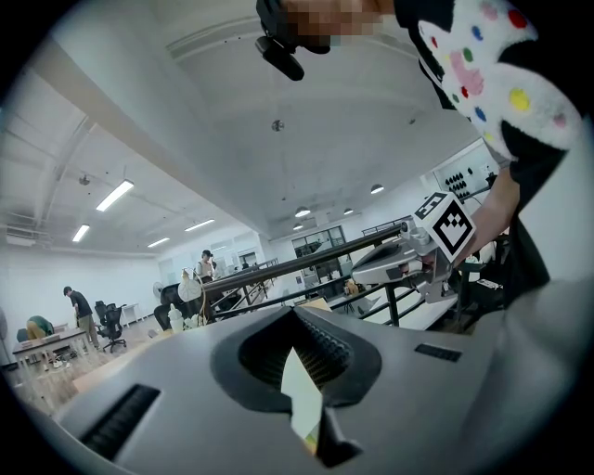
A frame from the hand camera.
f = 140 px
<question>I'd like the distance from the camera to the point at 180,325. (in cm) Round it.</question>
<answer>Approx. 58 cm.</answer>
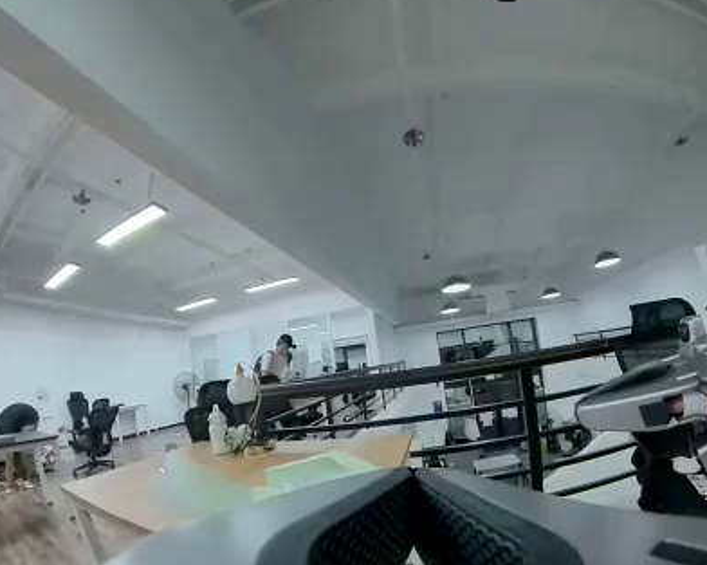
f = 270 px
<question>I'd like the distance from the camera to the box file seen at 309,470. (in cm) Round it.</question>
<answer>Approx. 71 cm.</answer>
